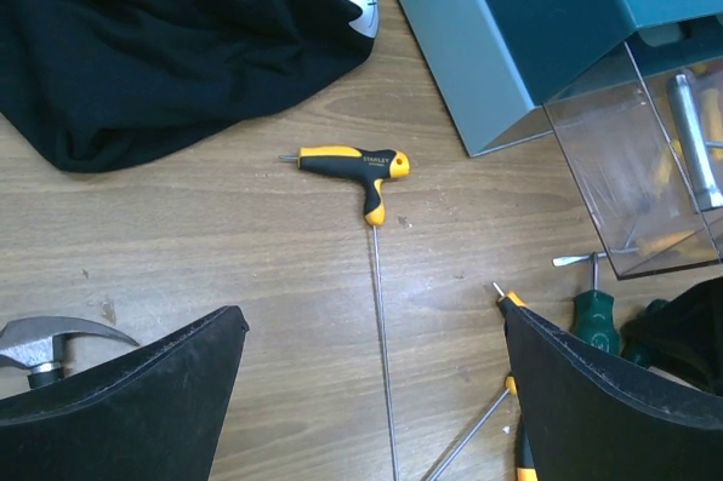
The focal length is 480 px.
Operator: Horizontal alignment with the black cloth seen at (159, 45) requires moving which way, left or right? Answer in a sentence.
Robot: It's left for the black cloth seen at (159, 45).
Operator: Horizontal alignment with the T-handle driver seen at (352, 162) requires moving which way, left or right? Answer in a sentence.
Robot: It's left for the T-handle driver seen at (352, 162).
Operator: How far ahead of the fingertips, along the approach axis, is the T-handle driver seen at (352, 162)? (in centimetres) Tell me briefly.
Robot: 17.3 cm in the pointing direction.
Operator: what's the forward distance to the black cloth seen at (159, 45) from the fingertips along the gripper's axis
(in centimetres) Tell me briefly.
Robot: About 18.3 cm.
